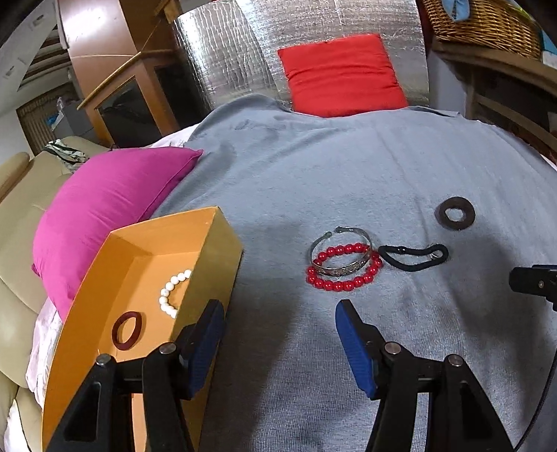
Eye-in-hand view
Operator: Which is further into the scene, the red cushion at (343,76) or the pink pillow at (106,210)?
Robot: The red cushion
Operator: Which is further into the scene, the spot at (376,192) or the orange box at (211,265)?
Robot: The spot at (376,192)
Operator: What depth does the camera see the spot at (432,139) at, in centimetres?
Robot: ~35.3 centimetres
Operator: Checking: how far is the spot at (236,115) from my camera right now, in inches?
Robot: ~22.1 inches
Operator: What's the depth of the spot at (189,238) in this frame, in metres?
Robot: ~0.249 metres
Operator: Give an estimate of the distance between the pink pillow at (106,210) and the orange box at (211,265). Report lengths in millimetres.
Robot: ~246 millimetres
